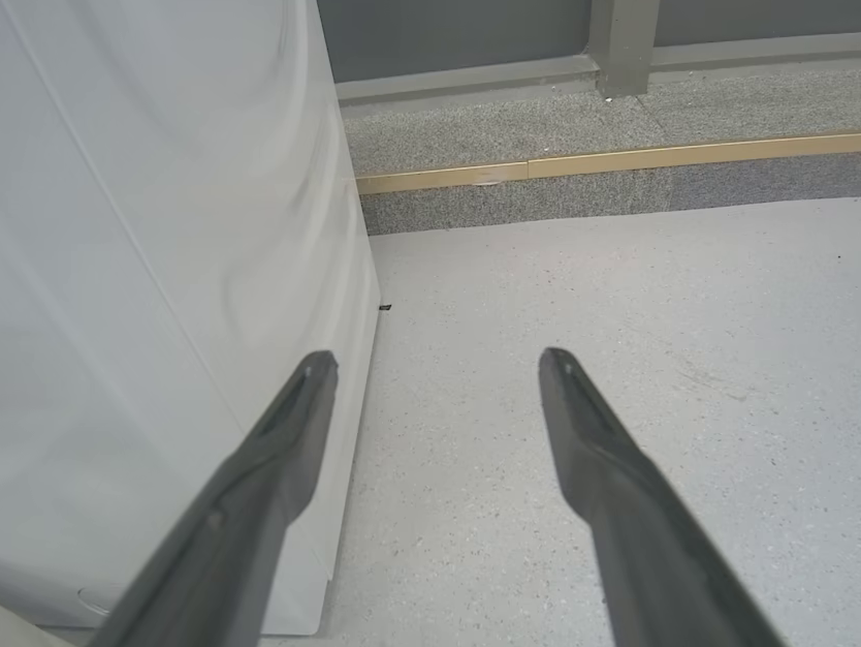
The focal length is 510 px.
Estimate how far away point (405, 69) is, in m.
0.968
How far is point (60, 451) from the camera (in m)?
0.224
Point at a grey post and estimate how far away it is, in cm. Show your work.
Pixel: (635, 30)
Opposite edges: (592, 5), (658, 10)
Apparent size = √((658 − 592)² + (10 − 5)²) = 66 px
Actual size ≈ 11.0 cm
Depth = focal length × actual size ÷ apparent size = 510 × 11.0 ÷ 66 = 85.0 cm
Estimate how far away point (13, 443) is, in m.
0.223
